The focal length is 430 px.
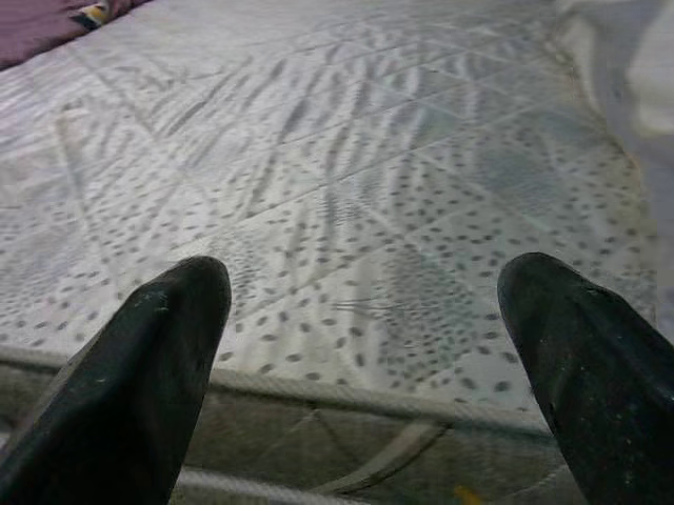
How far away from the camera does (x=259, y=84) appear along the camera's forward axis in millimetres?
606

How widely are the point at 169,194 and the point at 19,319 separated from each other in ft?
0.522

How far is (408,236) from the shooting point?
327 mm

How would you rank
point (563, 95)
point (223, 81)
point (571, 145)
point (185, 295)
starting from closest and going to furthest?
point (185, 295), point (571, 145), point (563, 95), point (223, 81)

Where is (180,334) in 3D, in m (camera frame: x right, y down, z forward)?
(-0.027, 0.014, 0.073)

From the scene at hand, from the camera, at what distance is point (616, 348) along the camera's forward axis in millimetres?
63

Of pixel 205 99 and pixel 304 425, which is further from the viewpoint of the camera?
pixel 205 99

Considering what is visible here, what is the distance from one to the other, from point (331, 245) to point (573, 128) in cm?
30.3

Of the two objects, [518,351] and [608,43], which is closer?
[518,351]

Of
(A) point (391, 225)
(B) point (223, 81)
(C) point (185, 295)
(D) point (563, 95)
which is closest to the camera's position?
(C) point (185, 295)

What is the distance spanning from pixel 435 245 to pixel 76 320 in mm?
257

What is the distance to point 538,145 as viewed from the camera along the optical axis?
422 millimetres

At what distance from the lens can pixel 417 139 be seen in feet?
1.459

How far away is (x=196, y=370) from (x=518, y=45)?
725mm

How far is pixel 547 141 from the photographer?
0.426m

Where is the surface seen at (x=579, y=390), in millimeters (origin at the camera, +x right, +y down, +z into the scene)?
(40, 23, 70)

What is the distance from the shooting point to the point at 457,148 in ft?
1.389

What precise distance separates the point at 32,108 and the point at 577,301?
765mm

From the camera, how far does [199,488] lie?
27.9cm

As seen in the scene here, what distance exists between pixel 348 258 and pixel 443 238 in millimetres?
74

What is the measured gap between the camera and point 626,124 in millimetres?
403

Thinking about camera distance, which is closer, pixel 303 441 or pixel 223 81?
pixel 303 441

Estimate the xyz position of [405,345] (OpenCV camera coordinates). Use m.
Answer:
(0.040, 0.056, 0.252)
